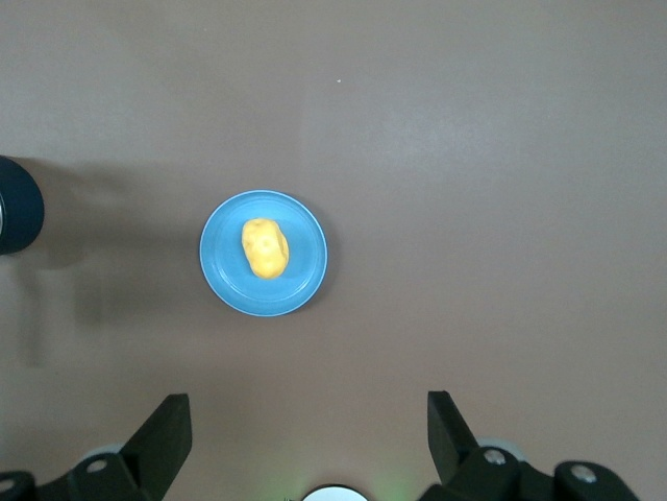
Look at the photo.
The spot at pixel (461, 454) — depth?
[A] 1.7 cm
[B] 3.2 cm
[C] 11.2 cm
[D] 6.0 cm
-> C
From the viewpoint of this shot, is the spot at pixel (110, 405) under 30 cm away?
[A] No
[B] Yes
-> A
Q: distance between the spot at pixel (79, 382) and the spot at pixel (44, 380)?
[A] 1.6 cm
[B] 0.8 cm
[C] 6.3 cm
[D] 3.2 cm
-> C
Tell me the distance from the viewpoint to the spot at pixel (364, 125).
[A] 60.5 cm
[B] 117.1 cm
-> A
